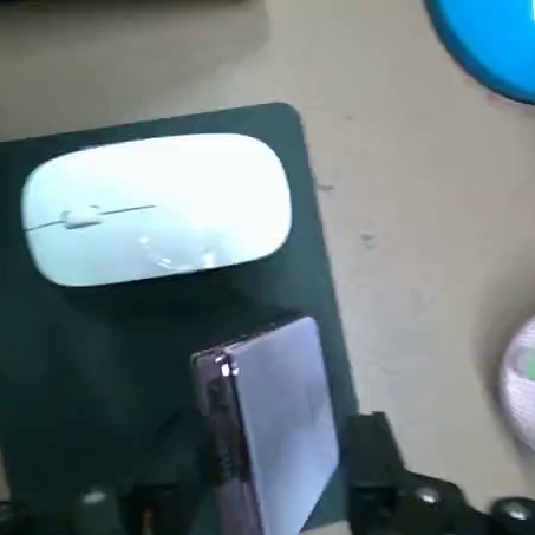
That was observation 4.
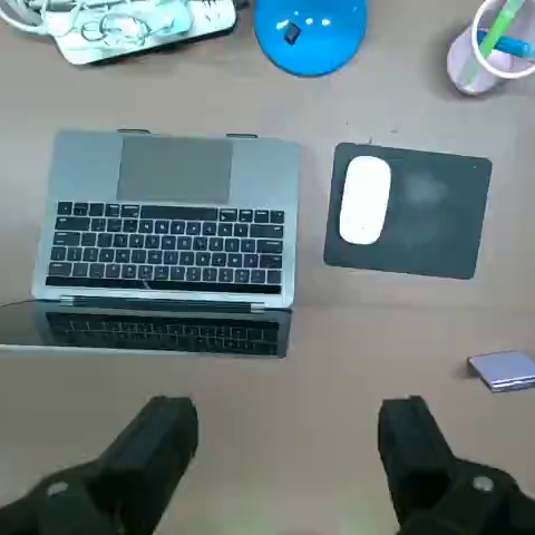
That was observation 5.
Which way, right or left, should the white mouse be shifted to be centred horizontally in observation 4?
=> right
